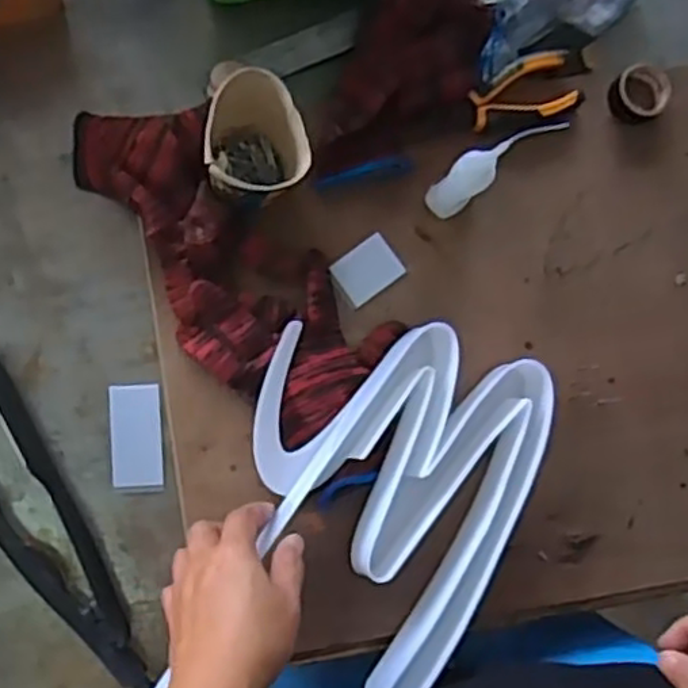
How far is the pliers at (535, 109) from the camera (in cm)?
67.4
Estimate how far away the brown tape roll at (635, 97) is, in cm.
68.3
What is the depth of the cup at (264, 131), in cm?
60.5
